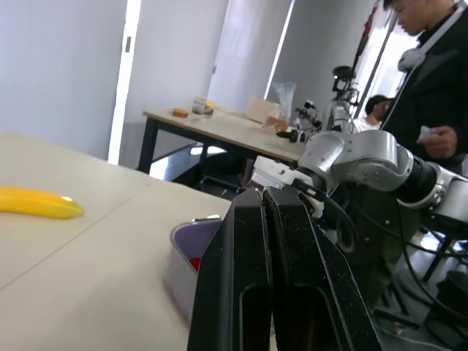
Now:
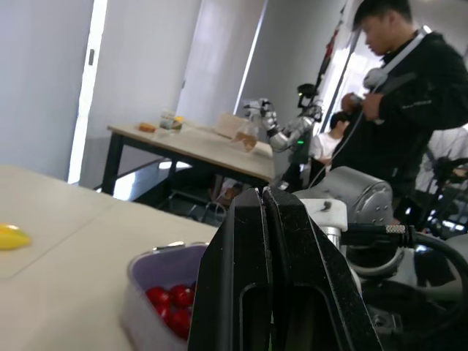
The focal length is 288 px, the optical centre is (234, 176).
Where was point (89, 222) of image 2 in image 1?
[131, 197]
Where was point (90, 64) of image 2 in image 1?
[127, 51]
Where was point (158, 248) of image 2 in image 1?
[196, 220]
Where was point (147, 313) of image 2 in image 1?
[190, 273]
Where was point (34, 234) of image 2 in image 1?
[85, 206]
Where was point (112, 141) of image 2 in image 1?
[148, 126]
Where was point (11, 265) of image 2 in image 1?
[68, 231]
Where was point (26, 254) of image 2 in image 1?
[79, 222]
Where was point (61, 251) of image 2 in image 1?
[108, 222]
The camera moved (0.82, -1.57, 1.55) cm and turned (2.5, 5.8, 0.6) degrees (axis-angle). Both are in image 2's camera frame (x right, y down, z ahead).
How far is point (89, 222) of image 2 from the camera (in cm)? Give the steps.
In image 1: (131, 197)
Lens distortion: small
Without the rotation = (131, 197) rotated by (-2.5, -5.8, -0.6) degrees = (97, 212)
Disparity in y = 212 - 222 = -10 px
Pixels from centre = 212 - 176 = 36 px
Depth = (focal length * move down - pixels from centre * move ahead) / disparity = (288 * (-1.57) - 36 * 1.55) / (-10) = (-452.16 - 55.8) / (-10) = -507.96 / (-10) = 50.8 cm
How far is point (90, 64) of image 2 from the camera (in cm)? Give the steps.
In image 1: (127, 51)
Lens distortion: small
Without the rotation = (127, 51) rotated by (-2.5, -5.8, -0.6) degrees = (93, 62)
Disparity in x = 93 - 90 = 3 px, too small to triangulate
Estimated depth ~ 114.9 cm
